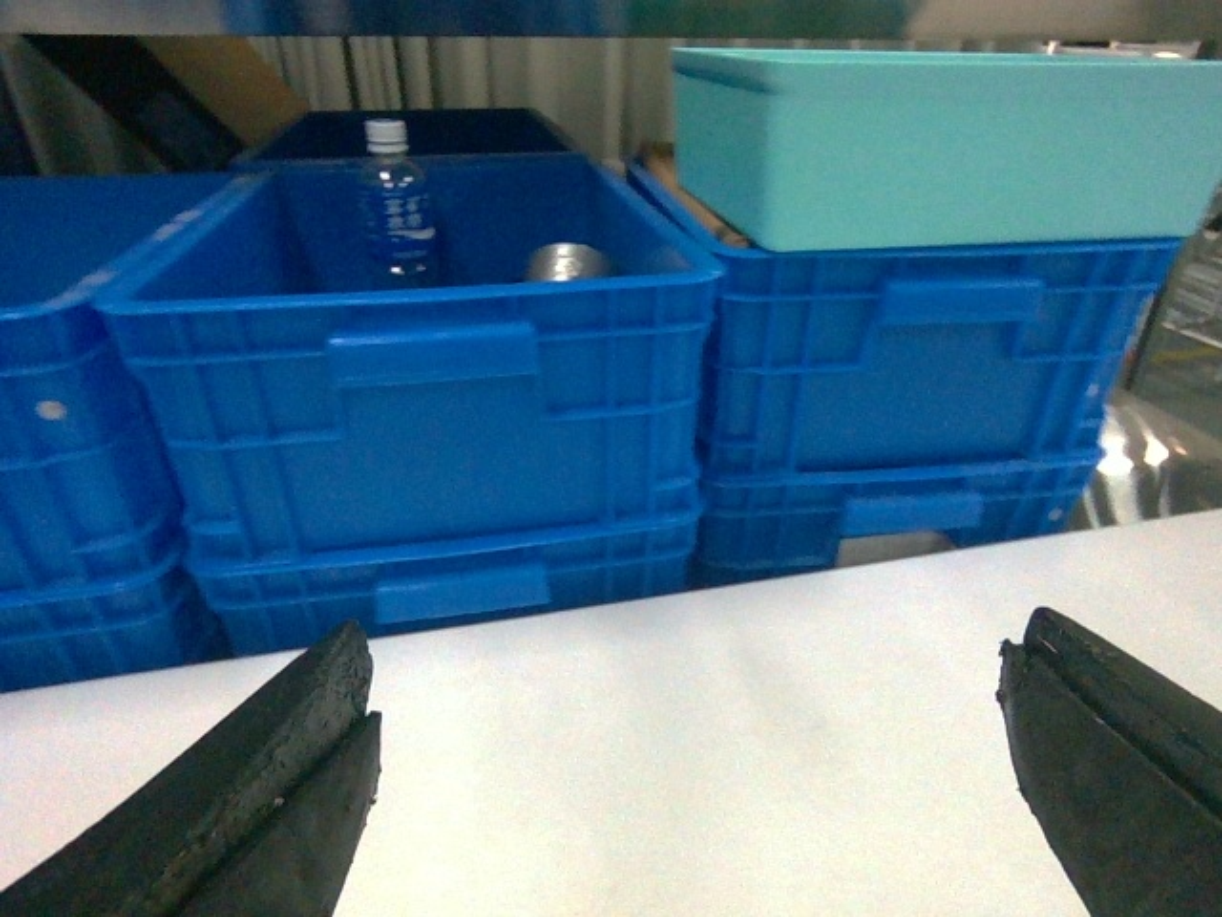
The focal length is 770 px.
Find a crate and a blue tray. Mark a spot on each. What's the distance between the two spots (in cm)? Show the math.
Crate: at (902, 358), depth ≈ 51.0 cm
Blue tray: at (337, 411), depth ≈ 40.6 cm
Difference across the image ≈ 33.7 cm
Depth difference = 51.0 − 40.6 = 10.4 cm
Straight-line distance = √(difference across the image² + depth difference²) = √(33.7² + 10.4²) = 35.3 cm
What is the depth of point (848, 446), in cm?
53.9
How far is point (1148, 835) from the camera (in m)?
0.074
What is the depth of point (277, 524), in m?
0.437
